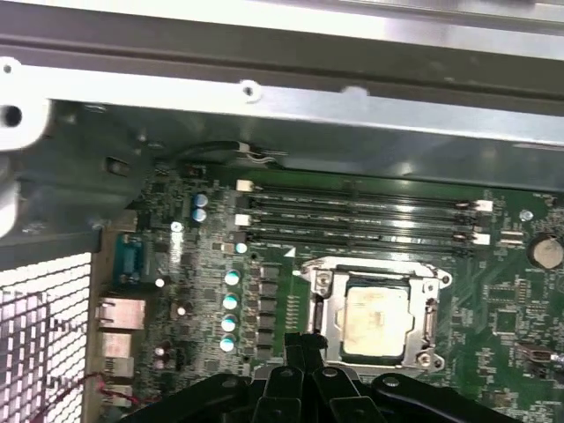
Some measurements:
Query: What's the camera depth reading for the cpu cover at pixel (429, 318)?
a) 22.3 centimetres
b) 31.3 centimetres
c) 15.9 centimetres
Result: a
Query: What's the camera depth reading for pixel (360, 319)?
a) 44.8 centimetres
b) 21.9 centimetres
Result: b
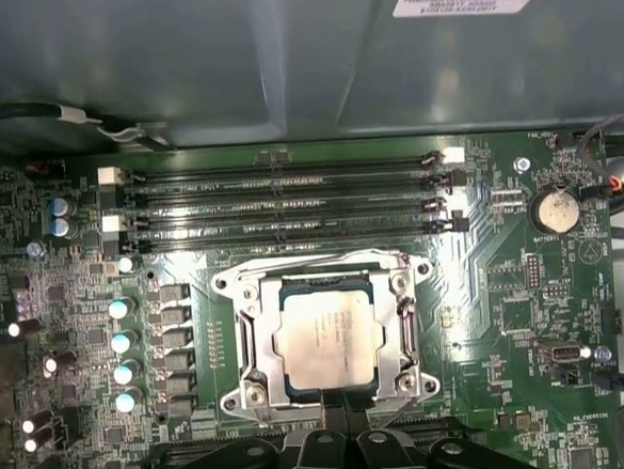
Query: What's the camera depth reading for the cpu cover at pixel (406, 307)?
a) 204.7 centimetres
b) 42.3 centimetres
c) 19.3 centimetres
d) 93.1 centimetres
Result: c
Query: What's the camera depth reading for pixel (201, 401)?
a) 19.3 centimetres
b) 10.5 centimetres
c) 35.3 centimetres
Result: a
